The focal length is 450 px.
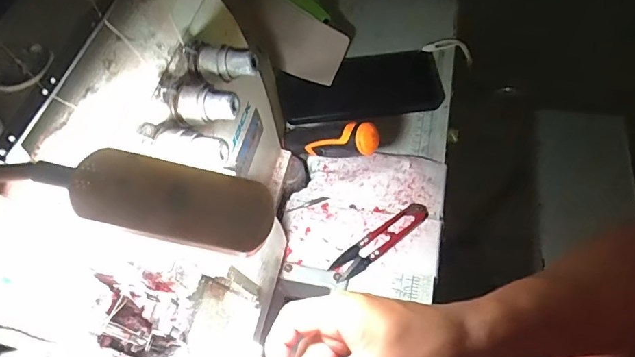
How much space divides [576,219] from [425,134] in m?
0.350

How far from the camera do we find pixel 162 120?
25.4cm

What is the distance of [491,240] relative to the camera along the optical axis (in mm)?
1143

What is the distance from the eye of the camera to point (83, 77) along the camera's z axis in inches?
8.79

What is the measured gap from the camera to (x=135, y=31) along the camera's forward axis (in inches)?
9.57

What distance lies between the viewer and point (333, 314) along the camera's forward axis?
0.250 m

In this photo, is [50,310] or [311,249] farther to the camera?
[311,249]

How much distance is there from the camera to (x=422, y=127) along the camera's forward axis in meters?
0.474

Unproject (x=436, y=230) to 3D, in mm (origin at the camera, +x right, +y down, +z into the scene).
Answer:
(111, 49, 413)

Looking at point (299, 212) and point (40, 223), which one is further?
point (299, 212)

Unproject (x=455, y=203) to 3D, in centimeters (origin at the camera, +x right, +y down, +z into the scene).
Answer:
(34.9, 6.4, 112.2)

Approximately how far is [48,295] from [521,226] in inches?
43.17

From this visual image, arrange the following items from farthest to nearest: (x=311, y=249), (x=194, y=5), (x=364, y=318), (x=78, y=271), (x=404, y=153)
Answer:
(x=404, y=153), (x=311, y=249), (x=194, y=5), (x=364, y=318), (x=78, y=271)

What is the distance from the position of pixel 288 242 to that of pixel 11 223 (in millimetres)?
250

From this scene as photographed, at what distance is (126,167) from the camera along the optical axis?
0.581ft

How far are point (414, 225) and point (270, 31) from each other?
0.261m

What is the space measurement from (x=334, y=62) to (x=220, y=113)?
0.910 ft

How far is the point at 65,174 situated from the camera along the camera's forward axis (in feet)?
0.570

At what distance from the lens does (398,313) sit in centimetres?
24.4

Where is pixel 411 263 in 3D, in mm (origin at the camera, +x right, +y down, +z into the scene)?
(84, 76, 394)

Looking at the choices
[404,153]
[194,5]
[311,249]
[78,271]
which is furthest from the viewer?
[404,153]

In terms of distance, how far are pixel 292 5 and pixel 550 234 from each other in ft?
1.589

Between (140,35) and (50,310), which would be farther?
(140,35)
